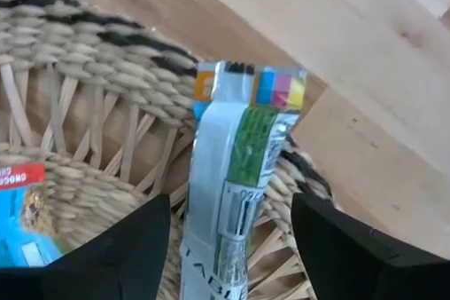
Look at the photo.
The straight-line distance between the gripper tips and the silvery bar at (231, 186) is 1.7 cm.
